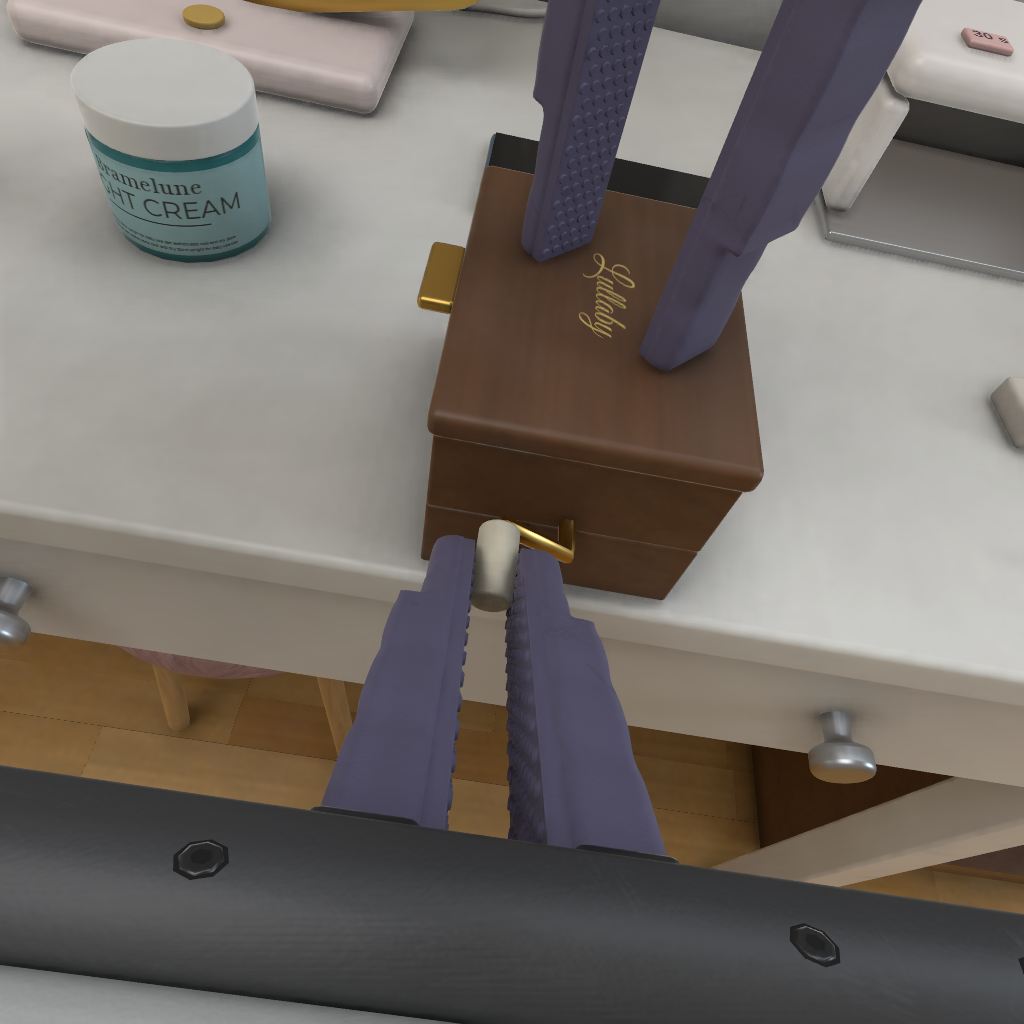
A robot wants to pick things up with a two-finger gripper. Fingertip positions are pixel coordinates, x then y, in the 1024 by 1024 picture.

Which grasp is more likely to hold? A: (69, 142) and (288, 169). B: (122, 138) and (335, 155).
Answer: A

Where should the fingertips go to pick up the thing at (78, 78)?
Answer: [[65, 159], [288, 148]]

